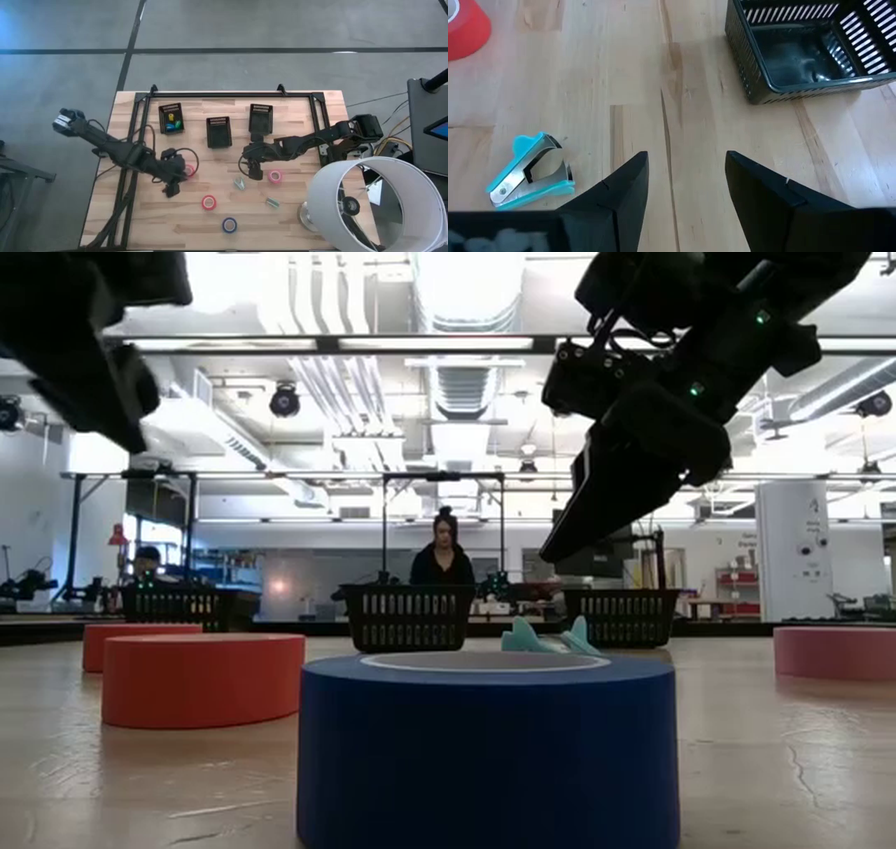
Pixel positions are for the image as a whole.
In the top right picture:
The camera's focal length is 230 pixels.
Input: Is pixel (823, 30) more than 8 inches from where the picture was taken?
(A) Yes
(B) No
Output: (A) Yes
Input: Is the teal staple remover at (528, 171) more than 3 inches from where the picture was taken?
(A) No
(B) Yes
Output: (B) Yes
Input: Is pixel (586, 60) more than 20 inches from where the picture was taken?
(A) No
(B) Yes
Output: (A) No
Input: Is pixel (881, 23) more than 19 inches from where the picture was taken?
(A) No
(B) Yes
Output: (A) No
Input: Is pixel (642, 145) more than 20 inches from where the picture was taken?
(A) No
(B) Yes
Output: (A) No
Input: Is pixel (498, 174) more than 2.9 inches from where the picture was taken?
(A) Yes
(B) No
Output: (A) Yes
